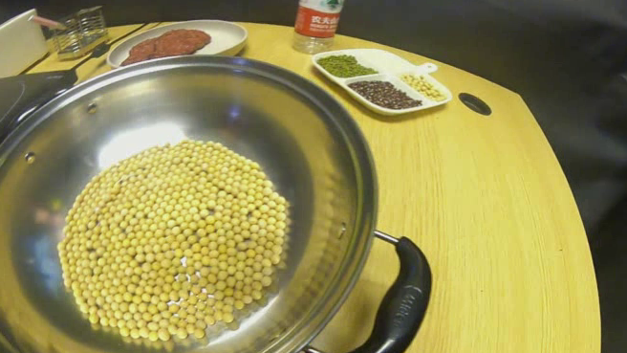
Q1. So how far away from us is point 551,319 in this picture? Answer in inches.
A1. About 7.3 in

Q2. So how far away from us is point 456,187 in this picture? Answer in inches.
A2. About 10.9 in

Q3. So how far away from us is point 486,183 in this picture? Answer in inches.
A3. About 11.4 in

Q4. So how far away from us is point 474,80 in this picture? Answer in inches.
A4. About 18.7 in

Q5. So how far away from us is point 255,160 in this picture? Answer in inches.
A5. About 8.9 in

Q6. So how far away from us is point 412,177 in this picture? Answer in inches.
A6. About 10.9 in

